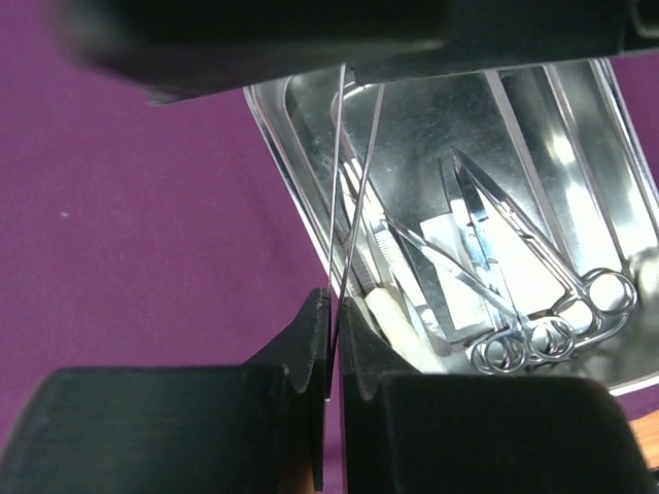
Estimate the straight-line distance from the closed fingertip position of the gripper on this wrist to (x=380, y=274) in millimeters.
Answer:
100

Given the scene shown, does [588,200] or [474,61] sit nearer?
[474,61]

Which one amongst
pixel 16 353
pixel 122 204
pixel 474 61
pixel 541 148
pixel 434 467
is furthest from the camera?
pixel 16 353

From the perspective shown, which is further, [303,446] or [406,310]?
[406,310]

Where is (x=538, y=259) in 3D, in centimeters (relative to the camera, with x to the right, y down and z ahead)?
(11.9, 0.5, 23.6)

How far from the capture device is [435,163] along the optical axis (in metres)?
0.24

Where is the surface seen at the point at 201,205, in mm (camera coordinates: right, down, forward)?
(-87, -29, 258)

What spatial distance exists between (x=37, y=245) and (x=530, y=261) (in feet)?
1.07

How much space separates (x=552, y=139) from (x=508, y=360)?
0.13 metres

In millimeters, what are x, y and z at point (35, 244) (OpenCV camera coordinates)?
(-209, -4, 276)

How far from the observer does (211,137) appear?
0.25 m

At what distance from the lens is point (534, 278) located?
23.8 cm

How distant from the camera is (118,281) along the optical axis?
27.3cm

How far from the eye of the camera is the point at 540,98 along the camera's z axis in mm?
224

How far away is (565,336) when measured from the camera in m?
0.24

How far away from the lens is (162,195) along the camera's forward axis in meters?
0.26

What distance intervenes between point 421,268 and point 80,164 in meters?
0.23

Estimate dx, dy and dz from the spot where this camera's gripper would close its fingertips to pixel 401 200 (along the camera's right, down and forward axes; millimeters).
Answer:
(40, -49, 92)

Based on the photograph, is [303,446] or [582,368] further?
[582,368]

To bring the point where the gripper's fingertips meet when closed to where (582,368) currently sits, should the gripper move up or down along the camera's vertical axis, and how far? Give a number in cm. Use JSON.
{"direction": "down", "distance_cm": 5.2}

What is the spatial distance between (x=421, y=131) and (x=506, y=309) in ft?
0.39

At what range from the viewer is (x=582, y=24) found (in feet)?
0.22

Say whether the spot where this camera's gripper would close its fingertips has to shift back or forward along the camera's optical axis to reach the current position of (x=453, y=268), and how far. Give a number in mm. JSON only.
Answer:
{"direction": "forward", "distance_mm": 92}

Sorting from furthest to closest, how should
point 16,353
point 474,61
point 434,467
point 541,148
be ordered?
point 16,353, point 541,148, point 474,61, point 434,467

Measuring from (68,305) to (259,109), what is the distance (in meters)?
0.20

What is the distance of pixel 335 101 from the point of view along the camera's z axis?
0.781ft
